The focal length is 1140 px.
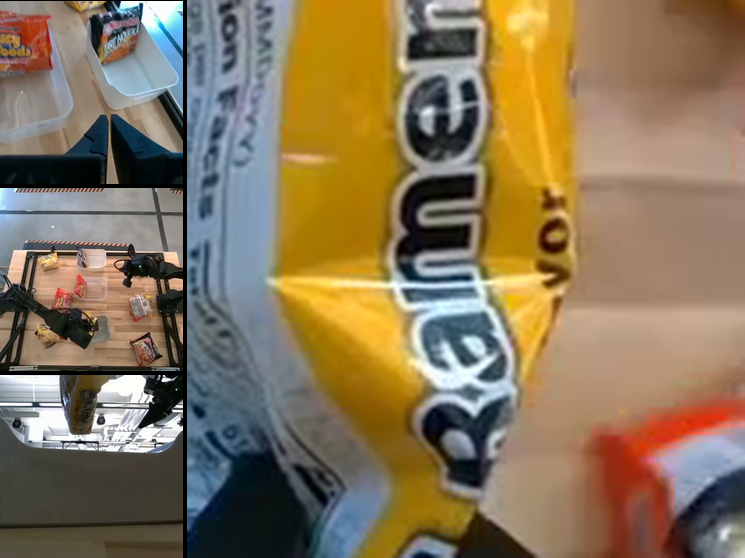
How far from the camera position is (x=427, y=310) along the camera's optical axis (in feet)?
0.27

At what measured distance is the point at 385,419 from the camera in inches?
3.08

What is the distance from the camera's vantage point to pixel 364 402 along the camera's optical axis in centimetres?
7.9

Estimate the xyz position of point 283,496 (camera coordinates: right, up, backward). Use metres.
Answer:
(-0.015, -0.018, -0.092)

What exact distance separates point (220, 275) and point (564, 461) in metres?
0.32

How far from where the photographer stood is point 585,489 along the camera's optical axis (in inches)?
16.05

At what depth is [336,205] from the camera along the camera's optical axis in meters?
0.08

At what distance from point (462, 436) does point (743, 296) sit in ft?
1.26

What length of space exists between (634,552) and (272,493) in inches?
13.14

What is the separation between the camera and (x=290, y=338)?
0.08m

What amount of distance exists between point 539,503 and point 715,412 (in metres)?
0.08

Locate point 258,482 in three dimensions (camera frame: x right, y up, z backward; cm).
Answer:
(-1.8, -1.8, -9.6)

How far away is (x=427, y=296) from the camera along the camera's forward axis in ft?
0.27

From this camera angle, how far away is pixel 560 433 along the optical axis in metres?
0.40

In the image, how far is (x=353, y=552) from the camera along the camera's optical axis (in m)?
0.08

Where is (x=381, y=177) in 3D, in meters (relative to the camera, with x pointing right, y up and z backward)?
(-0.006, 0.007, -0.081)
